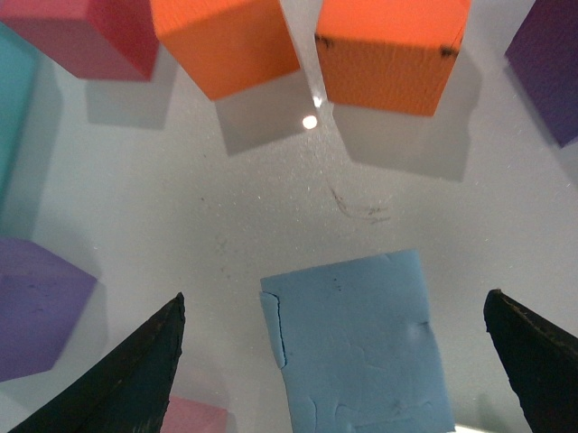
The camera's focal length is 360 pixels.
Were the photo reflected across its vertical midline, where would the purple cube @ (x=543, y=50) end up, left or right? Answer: left
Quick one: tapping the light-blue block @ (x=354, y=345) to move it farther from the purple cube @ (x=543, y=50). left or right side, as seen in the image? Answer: right
